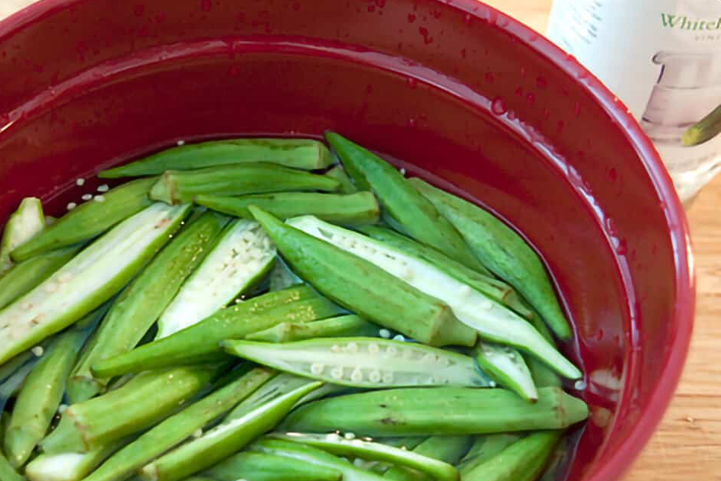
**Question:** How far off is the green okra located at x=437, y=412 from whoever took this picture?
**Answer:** About 42.9 cm.

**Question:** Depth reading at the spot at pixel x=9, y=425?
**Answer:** Somewhere near 43.4 cm.

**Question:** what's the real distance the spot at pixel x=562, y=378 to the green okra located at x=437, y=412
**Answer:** They're about 4.8 cm apart.

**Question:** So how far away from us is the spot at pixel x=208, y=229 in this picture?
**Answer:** 48.5 cm, roughly.

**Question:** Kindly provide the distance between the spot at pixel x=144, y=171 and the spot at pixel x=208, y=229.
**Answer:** It comes to 3.7 cm.

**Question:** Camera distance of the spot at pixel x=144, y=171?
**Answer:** Roughly 50.4 cm.

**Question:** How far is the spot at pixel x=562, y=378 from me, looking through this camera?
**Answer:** Its depth is about 45.1 cm.

